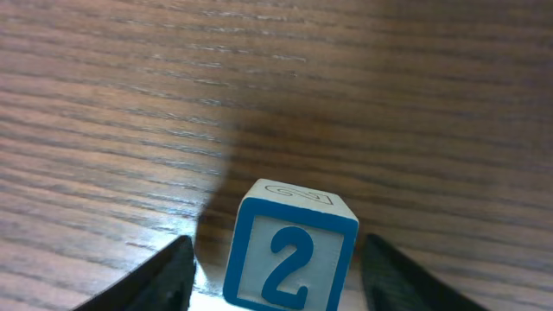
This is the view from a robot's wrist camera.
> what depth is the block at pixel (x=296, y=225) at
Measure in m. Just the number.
0.068
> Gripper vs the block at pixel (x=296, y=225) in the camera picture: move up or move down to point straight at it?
up
